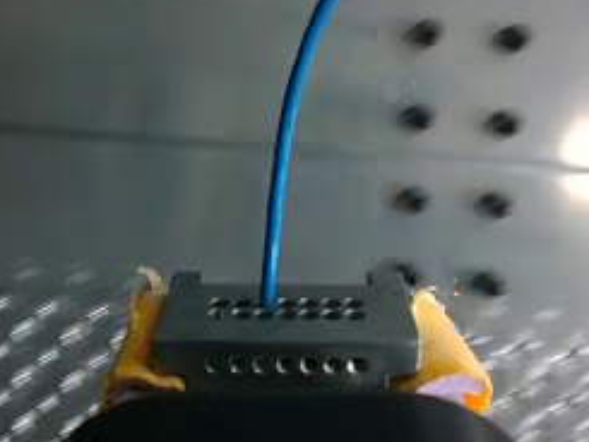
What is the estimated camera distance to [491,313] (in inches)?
10.84

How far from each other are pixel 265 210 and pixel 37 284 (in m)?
0.095

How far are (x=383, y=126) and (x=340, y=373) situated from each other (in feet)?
0.551

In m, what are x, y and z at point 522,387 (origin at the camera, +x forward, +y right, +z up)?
(0.280, 0.087, -0.064)

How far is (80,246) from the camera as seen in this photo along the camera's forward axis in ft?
0.912

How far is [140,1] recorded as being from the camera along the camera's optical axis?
10.29 inches

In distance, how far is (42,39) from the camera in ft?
0.870

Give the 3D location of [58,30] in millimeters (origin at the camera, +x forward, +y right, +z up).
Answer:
(264, -87, 70)

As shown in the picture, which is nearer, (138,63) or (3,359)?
(138,63)

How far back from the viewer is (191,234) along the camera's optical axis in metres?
0.275

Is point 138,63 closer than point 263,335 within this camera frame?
No

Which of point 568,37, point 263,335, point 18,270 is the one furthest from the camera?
point 18,270

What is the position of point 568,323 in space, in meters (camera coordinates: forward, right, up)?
(0.275, 0.102, -0.038)

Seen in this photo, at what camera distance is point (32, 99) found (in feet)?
0.883

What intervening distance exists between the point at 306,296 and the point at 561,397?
0.197 meters

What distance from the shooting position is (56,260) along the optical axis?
280 mm

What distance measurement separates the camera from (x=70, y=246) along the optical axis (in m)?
0.278

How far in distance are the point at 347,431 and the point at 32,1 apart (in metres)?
0.235

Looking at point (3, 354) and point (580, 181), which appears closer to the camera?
point (580, 181)

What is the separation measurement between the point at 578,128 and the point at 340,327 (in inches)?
7.29

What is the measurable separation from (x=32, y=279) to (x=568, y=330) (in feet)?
0.676

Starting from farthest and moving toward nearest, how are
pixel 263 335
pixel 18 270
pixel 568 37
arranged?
pixel 18 270, pixel 568 37, pixel 263 335

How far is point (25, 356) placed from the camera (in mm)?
287
